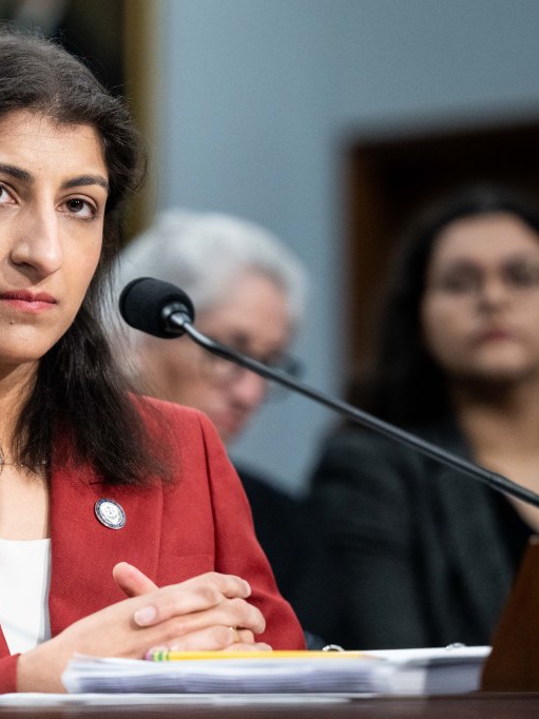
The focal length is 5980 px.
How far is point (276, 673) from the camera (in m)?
3.235
